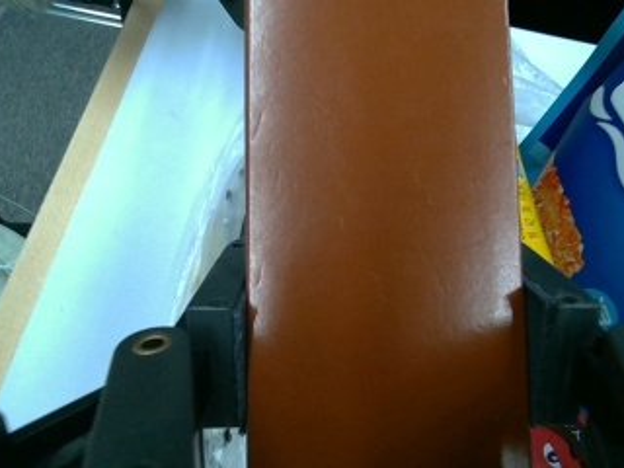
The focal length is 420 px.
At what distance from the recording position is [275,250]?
0.08m

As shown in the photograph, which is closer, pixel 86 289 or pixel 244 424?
pixel 244 424

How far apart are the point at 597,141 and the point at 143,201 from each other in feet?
0.73

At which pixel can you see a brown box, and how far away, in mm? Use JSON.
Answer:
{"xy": [381, 234], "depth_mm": 76}

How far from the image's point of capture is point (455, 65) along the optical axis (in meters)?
0.08

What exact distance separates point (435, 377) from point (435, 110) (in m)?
0.05

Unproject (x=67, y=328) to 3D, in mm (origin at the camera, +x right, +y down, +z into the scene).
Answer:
(-123, 48, 219)

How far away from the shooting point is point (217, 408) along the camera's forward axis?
2.92 inches

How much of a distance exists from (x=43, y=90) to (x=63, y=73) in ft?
0.22

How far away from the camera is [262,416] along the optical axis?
0.246 feet

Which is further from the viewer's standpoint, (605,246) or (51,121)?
(51,121)

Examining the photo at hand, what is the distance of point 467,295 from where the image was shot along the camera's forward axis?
0.07m

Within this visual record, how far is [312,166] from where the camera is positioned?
0.08m

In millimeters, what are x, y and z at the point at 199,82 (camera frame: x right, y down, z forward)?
(-74, -100, 284)

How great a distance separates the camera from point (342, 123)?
0.08 m

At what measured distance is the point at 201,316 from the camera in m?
0.07

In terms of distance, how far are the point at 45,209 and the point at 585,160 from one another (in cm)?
27.3

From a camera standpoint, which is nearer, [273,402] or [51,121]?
[273,402]
